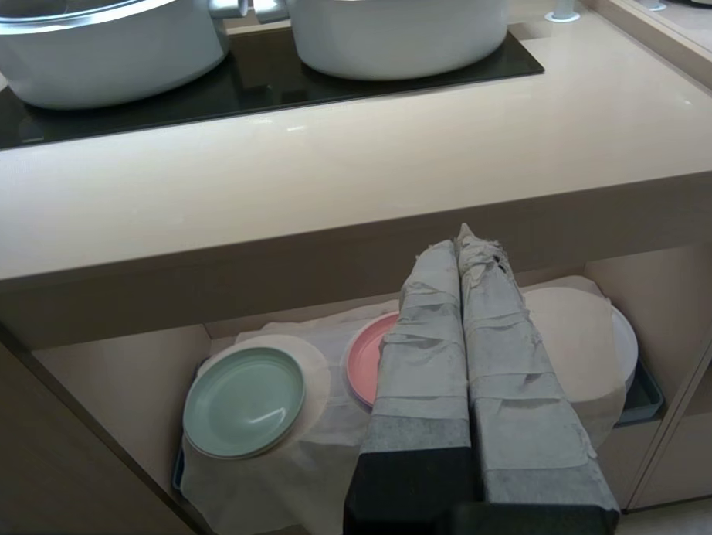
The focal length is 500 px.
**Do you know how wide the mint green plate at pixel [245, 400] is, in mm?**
185 mm

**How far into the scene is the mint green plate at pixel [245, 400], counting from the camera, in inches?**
30.9 in

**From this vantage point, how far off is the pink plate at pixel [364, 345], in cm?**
84.1 cm

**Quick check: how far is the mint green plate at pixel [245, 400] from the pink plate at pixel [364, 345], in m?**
0.209 m

